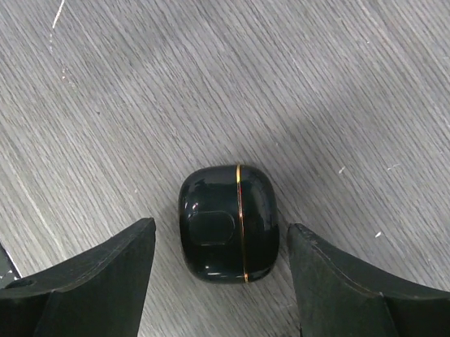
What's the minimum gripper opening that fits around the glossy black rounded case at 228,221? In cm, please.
4.2cm

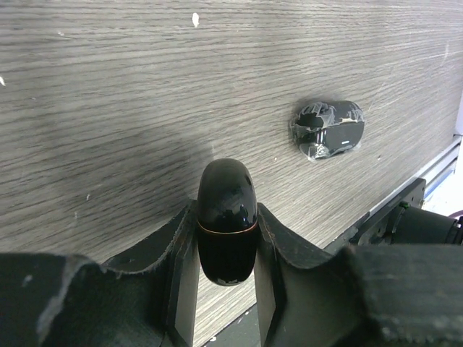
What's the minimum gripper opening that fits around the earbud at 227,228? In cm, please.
2.4cm

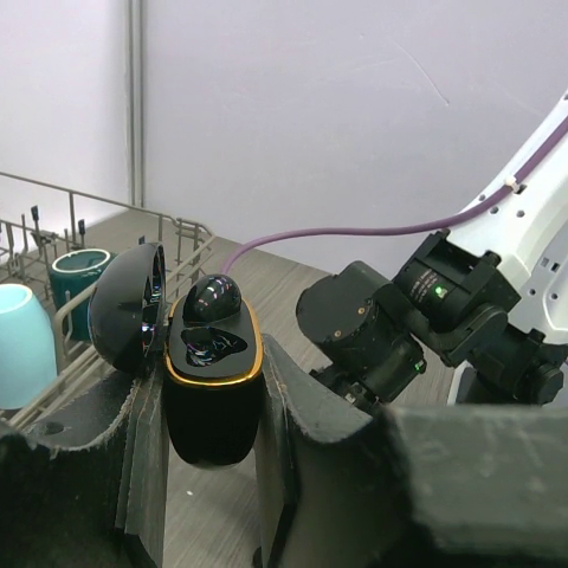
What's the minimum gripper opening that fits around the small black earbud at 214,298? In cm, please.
1.5cm

